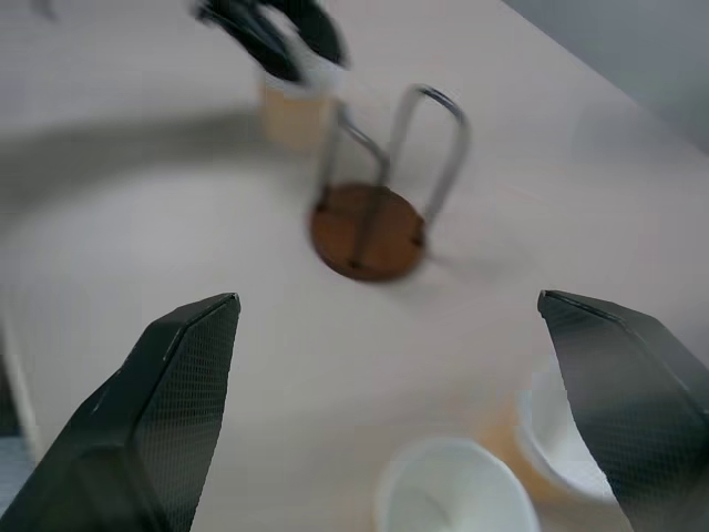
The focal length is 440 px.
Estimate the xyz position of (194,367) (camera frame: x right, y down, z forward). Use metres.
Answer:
(-0.027, 0.018, 0.076)

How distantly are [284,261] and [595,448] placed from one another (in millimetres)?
283

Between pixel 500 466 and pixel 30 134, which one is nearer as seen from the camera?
pixel 500 466

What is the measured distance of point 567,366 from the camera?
91 mm

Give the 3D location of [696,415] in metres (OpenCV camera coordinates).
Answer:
(0.049, 0.021, 0.060)

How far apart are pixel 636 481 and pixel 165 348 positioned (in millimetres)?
80

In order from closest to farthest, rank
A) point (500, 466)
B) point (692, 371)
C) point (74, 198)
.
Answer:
point (692, 371)
point (500, 466)
point (74, 198)

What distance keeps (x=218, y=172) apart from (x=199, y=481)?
342 mm

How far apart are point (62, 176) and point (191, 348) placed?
1.174 feet

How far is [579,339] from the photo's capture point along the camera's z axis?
0.284 ft

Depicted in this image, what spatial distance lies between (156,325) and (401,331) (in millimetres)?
269

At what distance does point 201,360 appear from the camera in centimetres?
7.9

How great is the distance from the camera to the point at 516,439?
229 millimetres

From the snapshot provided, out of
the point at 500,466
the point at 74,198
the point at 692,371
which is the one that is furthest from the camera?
the point at 74,198

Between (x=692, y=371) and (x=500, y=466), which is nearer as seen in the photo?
(x=692, y=371)

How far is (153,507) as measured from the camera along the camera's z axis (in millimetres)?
62

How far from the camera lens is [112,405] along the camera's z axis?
61 millimetres

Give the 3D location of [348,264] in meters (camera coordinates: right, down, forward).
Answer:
(0.000, -0.001, 0.350)

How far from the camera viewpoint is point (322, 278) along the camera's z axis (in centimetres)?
34.3

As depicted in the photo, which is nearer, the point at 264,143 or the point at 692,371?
the point at 692,371

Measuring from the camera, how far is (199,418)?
0.254ft

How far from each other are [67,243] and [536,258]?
1.282ft

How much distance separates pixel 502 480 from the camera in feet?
0.697
